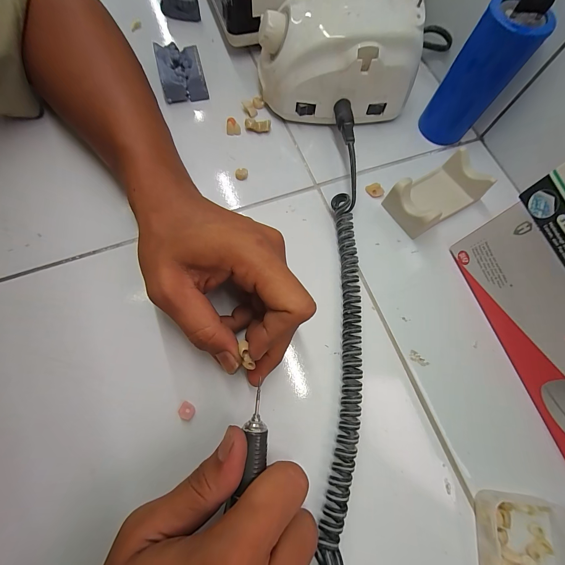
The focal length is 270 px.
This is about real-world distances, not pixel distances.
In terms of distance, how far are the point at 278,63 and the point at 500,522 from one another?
391 millimetres

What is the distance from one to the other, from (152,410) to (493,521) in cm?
24.6

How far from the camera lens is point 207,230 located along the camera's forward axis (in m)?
0.162

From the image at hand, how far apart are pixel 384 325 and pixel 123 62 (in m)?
0.311

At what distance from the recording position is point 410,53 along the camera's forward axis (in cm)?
23.0

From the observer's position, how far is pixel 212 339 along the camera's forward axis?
169 millimetres

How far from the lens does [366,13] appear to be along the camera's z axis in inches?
8.60

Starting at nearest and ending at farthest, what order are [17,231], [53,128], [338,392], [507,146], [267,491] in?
[267,491] → [338,392] → [17,231] → [53,128] → [507,146]

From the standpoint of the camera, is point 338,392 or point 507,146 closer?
point 338,392

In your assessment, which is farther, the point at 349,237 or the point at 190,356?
the point at 349,237

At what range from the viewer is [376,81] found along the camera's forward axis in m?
0.245

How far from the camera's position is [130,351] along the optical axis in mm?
212

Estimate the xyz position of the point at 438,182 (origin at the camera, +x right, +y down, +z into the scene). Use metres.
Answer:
(0.153, -0.098, 0.264)

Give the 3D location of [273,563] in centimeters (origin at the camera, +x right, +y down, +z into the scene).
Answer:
(-0.4, 13.6, 13.0)

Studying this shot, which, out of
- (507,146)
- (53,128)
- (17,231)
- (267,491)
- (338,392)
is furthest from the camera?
(507,146)

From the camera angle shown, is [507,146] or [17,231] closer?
[17,231]

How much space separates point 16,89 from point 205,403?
11.98 inches

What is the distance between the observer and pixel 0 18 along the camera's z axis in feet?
0.618

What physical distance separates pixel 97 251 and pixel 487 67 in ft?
1.196

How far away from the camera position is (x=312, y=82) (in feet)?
0.796

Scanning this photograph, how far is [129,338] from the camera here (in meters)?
0.215

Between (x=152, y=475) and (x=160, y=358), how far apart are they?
0.076 metres

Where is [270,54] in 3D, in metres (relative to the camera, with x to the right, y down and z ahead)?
(-0.011, -0.213, 0.252)
